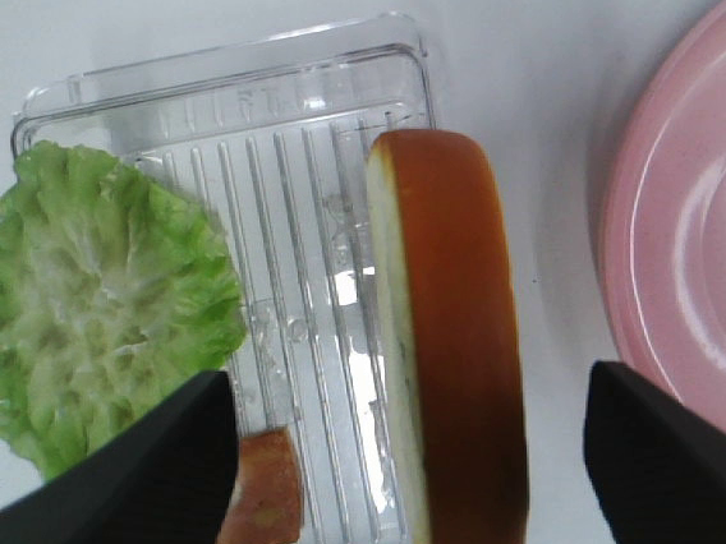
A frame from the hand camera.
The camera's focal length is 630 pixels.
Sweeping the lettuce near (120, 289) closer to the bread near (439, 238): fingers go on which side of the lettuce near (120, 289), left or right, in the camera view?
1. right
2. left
2.
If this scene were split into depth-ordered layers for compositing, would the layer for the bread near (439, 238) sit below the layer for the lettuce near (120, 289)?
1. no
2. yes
1.
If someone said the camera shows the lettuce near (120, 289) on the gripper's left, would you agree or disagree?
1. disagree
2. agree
2.
